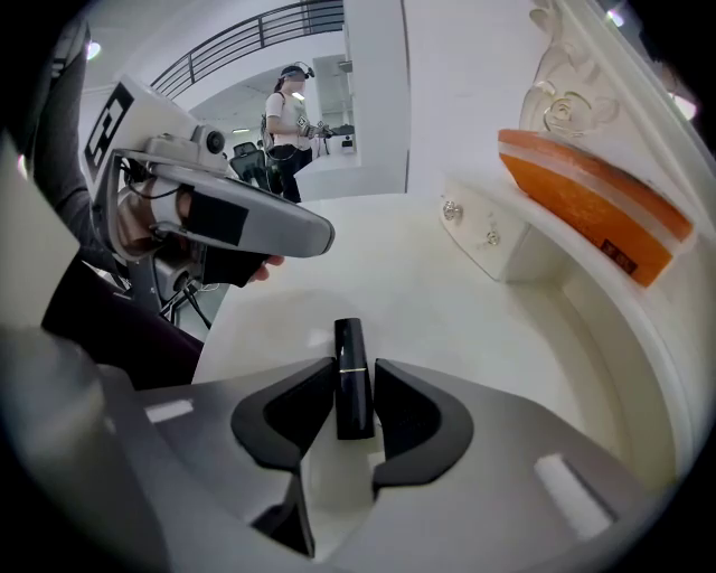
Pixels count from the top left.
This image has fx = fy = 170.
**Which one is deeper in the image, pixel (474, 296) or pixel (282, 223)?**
pixel (474, 296)

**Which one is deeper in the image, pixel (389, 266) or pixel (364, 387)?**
pixel (389, 266)

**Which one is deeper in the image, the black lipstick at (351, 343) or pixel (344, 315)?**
pixel (344, 315)

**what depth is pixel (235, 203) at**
63 mm

